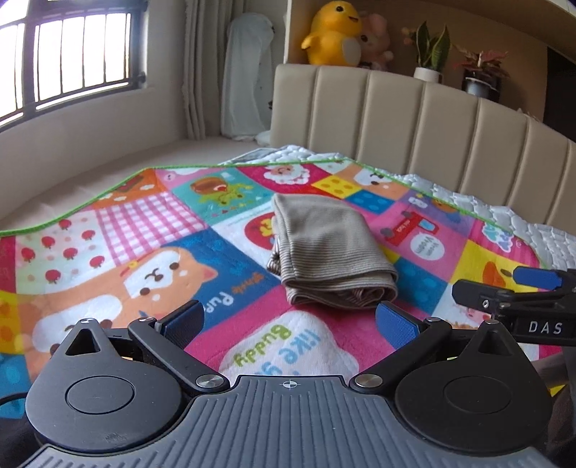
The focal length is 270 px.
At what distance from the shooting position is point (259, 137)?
4.722ft

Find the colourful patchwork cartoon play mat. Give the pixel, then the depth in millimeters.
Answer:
[118,234], 438 millimeters

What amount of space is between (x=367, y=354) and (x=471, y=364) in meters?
0.256

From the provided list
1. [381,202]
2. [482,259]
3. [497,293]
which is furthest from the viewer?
[381,202]

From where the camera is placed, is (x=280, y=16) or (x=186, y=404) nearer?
(x=186, y=404)

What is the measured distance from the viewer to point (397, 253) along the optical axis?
45.3 cm

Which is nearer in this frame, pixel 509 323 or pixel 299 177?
pixel 509 323

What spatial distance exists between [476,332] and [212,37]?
1.817 metres

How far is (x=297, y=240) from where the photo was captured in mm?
354

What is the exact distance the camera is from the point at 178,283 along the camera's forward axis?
36.3 centimetres

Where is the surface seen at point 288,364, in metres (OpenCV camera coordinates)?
(-0.001, 0.137, 0.273)

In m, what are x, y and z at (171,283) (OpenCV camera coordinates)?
(-0.171, 0.064, 0.362)

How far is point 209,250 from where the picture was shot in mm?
430

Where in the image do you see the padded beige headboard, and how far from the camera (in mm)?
[414, 118], 737 mm

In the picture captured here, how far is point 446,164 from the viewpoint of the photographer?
2.430 feet

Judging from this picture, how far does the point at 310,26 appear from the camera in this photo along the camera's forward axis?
90.5cm

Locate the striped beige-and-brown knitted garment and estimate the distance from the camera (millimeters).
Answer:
[329, 252], 359 millimeters

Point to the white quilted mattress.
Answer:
[543, 241]

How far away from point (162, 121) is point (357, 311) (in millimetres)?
1530

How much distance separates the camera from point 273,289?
0.367m

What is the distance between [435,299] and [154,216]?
0.531 metres
